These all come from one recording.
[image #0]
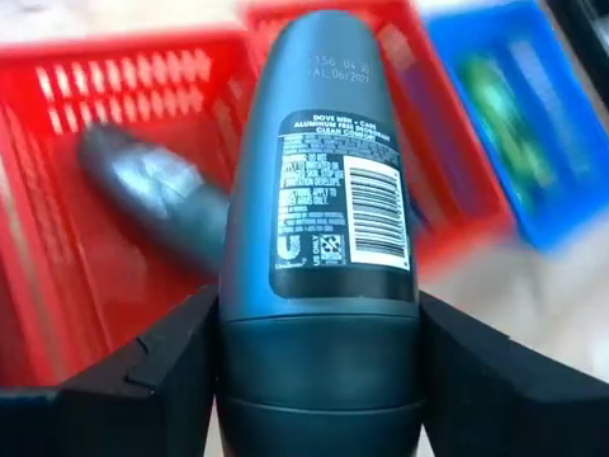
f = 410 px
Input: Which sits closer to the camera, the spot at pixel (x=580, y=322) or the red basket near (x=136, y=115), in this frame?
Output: the red basket near (x=136, y=115)
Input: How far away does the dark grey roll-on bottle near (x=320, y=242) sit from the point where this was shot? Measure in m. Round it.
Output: 0.08 m
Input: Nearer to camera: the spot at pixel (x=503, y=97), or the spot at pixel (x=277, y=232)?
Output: the spot at pixel (x=277, y=232)
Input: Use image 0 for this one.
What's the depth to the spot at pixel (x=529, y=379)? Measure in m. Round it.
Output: 0.06 m
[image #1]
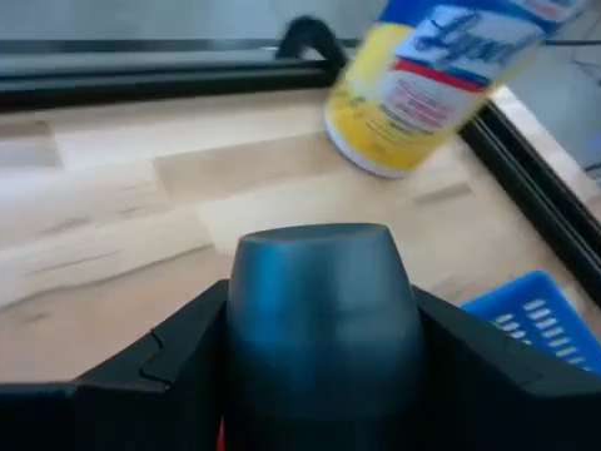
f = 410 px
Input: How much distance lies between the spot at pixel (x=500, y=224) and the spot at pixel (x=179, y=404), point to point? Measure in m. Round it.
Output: 0.45 m
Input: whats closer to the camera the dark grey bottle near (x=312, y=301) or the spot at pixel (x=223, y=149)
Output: the dark grey bottle near (x=312, y=301)
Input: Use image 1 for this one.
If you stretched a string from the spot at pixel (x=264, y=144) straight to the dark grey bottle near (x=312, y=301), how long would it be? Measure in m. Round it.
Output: 0.31 m
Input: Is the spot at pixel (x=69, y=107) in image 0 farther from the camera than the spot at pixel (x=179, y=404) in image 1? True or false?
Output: true
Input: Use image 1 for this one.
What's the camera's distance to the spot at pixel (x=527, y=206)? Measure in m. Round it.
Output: 0.45 m
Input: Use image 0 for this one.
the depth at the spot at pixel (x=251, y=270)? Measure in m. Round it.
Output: 0.08 m
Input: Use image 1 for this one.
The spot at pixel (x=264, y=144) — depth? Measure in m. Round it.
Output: 0.37 m
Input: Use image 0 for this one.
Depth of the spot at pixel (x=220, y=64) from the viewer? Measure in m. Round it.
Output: 0.23 m
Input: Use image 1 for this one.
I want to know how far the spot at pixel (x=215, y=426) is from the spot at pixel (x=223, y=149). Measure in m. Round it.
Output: 0.29 m
